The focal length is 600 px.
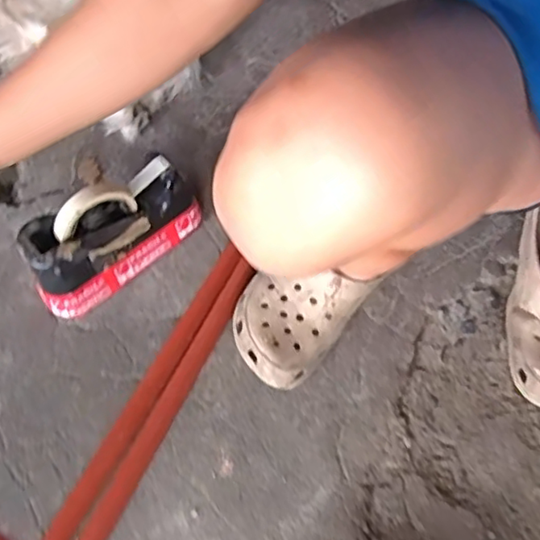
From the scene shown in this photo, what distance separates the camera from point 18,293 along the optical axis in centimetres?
69.1

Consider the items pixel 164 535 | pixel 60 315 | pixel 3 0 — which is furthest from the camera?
pixel 3 0

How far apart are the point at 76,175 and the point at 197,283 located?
22.8 centimetres

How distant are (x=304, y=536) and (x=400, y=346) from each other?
0.714 feet

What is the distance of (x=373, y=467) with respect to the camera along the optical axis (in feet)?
2.098

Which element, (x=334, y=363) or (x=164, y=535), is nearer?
(x=164, y=535)

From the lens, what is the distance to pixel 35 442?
2.046 feet

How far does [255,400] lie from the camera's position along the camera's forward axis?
656 millimetres

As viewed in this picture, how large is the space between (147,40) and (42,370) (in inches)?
16.65

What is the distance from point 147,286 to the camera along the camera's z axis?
0.706 meters

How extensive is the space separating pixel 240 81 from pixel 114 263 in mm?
344

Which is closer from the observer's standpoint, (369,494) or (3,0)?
(369,494)

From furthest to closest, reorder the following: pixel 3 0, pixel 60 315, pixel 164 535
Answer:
pixel 3 0
pixel 60 315
pixel 164 535

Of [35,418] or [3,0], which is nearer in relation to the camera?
[35,418]

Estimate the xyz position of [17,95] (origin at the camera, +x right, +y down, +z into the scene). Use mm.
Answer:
(-178, -122, 389)

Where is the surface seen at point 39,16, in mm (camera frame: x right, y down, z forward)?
(-318, -349, 756)

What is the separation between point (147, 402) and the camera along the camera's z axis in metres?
0.644

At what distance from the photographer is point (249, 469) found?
0.628m

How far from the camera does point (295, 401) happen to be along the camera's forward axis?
656 mm

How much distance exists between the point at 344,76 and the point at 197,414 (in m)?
0.479

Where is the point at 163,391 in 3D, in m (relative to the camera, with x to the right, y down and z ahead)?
(-0.118, 0.127, 0.651)

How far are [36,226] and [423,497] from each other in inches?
18.62

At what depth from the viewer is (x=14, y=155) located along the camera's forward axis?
0.416 metres
